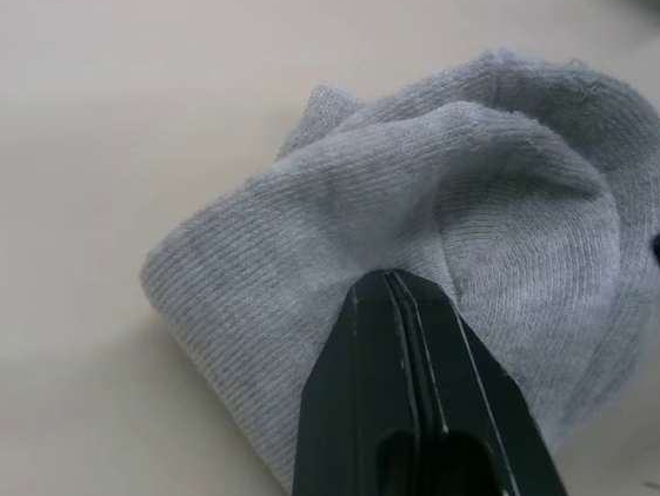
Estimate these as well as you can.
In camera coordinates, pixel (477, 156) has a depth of 9.0 centimeters.
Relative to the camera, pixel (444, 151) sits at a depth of 8.6 centimeters.
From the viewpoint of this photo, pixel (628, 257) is 9.5 centimeters away.
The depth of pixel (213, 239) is 7.7 centimeters.
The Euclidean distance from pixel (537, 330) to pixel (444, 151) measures 4.0 centimeters.
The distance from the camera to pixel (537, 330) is 9.0 centimeters.
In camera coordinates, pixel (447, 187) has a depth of 9.4 centimeters.
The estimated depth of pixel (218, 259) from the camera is 7.7 centimeters.
